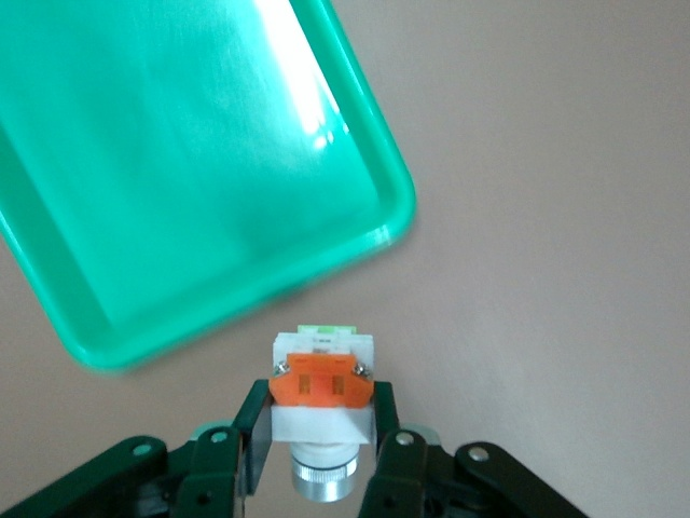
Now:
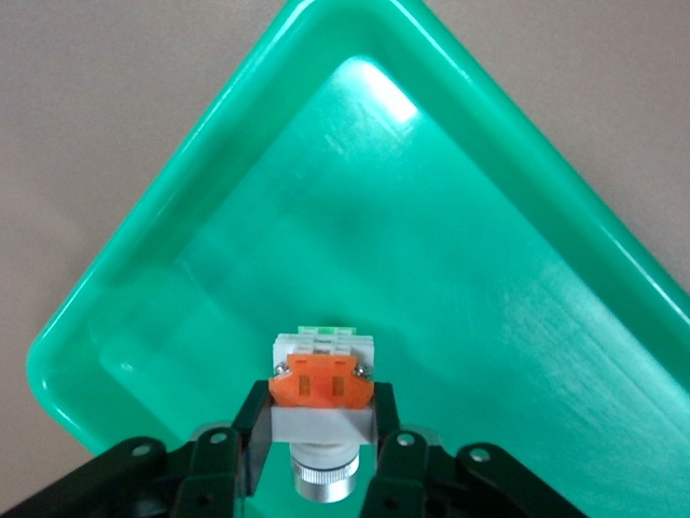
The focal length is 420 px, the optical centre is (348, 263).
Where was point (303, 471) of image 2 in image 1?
moved
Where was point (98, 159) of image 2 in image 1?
out of view
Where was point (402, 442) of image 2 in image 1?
on the gripper
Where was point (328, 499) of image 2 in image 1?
moved
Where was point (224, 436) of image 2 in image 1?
on the gripper
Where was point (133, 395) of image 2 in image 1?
out of view
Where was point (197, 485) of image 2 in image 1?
on the gripper
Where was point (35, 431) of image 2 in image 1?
out of view
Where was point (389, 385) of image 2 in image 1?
on the gripper
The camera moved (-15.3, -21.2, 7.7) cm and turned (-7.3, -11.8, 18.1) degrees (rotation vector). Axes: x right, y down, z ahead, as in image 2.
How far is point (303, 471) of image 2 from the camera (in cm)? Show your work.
Match in image 1: it moved, so can't triangulate
Depth: about 15.7 cm
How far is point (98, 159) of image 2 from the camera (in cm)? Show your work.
Match in image 1: out of view, so can't triangulate
Depth: about 19.5 cm
